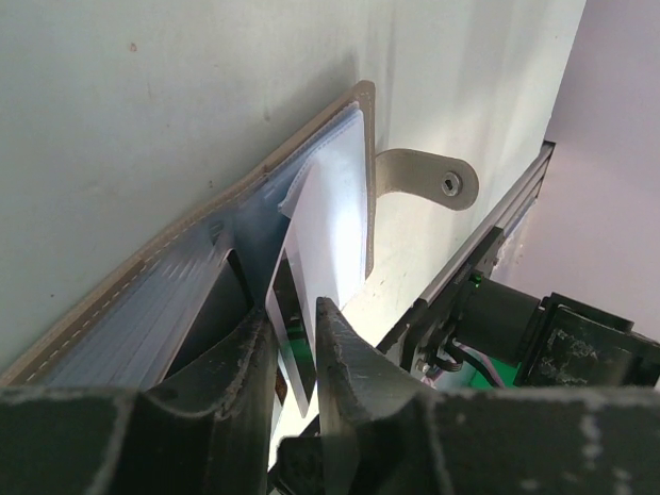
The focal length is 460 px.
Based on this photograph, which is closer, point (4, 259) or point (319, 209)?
point (4, 259)

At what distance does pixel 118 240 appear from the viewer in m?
0.103

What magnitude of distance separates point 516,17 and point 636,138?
1.178 feet

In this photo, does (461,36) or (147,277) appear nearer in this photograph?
(147,277)

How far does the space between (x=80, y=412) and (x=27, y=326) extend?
0.076 m

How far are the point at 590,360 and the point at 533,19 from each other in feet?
0.800

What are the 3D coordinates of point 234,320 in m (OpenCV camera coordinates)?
(-0.027, 0.020, 0.125)

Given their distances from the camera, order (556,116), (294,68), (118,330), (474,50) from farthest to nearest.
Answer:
(556,116), (474,50), (294,68), (118,330)

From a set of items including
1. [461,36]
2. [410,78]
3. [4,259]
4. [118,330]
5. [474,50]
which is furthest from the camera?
[474,50]

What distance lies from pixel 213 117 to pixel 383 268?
0.160 metres

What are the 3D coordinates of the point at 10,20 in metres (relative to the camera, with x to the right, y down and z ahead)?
(-0.052, -0.037, 0.070)

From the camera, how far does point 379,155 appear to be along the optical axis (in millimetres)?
196

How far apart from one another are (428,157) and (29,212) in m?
0.140

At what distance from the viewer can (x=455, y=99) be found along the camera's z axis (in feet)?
0.835

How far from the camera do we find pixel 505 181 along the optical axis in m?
0.452

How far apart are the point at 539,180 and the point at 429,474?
64.7 centimetres

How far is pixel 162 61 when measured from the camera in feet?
0.317

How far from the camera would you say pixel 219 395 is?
0.070 m

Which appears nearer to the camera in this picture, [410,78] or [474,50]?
[410,78]

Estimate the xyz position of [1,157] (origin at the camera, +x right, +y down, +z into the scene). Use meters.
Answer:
(-0.058, -0.016, 0.076)

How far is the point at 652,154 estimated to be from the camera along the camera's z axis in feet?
1.838

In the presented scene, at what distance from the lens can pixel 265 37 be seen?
11.9cm

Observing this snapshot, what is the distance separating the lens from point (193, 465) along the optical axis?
0.049 metres
